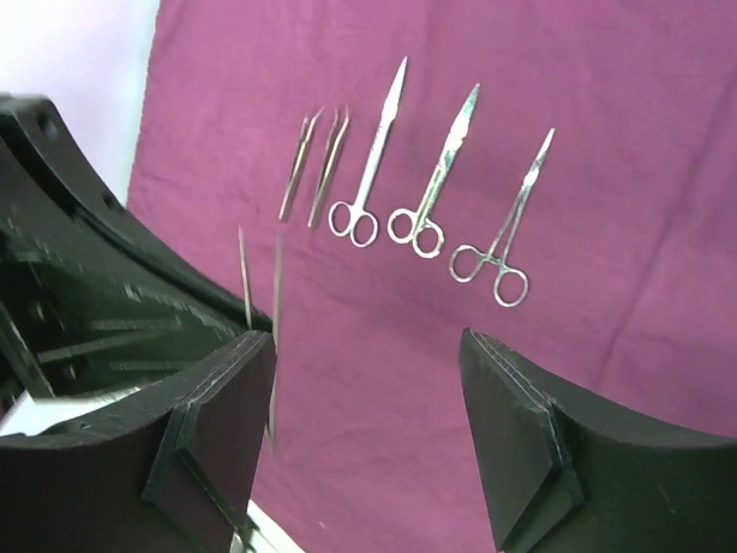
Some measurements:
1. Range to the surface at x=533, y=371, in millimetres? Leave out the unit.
103
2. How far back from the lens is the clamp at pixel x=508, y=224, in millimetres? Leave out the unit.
342
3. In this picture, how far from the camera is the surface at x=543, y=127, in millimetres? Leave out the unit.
324
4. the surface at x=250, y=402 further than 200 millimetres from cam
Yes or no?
no
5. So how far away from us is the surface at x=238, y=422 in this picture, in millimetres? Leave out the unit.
111
